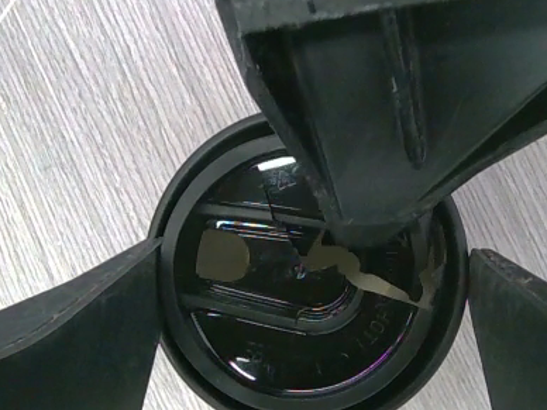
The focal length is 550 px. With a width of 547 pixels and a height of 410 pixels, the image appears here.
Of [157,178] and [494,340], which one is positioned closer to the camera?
[494,340]

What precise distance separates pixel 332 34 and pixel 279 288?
0.068 m

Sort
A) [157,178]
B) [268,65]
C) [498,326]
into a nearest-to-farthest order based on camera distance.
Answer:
[268,65] → [498,326] → [157,178]

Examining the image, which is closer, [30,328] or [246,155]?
[30,328]

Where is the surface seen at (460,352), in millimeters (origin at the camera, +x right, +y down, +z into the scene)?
(83, 66, 240)

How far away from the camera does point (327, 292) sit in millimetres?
135

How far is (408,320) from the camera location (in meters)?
0.134

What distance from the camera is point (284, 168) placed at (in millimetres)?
138

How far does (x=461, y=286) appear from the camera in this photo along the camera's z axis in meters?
0.138

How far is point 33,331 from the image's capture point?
9.0 centimetres

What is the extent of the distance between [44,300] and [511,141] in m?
0.092

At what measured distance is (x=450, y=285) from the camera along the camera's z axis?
0.138m

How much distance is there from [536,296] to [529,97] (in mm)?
37

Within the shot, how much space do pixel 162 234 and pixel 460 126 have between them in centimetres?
8.1

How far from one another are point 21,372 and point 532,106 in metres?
0.093

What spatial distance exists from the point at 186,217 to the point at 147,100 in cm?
12.8

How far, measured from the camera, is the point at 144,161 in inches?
9.88

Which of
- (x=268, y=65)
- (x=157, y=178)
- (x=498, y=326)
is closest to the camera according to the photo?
(x=268, y=65)

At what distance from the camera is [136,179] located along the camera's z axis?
0.823ft

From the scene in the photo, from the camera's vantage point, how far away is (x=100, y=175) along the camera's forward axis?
0.252m

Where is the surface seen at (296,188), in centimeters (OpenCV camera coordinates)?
(0.6, -0.4, 13.7)

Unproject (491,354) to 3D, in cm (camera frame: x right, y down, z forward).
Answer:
(5.1, 3.5, 12.6)

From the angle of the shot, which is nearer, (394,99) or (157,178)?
(394,99)
